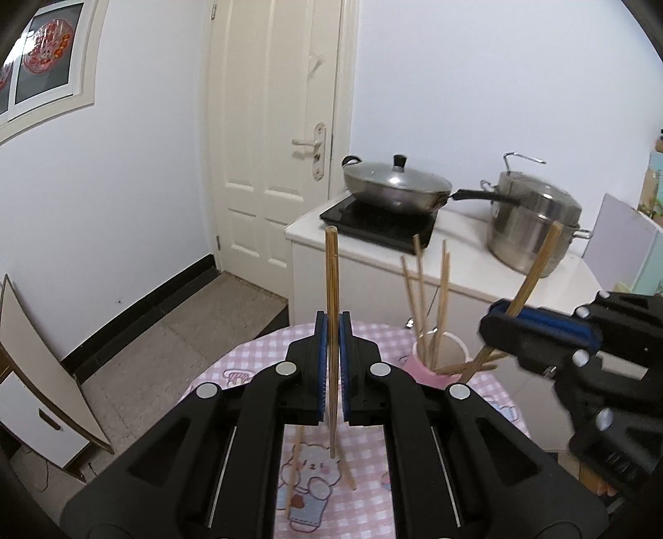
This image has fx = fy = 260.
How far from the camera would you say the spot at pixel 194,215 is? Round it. Its depth is about 149 cm.
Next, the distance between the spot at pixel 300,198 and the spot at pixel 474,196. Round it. Around 83 cm.
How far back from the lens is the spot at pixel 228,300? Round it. About 151 cm.
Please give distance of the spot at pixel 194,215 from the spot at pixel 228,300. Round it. Approximately 60 cm.
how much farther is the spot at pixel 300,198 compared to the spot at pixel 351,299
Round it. The spot at pixel 300,198 is 54 cm farther back.
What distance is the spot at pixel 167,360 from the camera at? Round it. Roughly 105 cm.
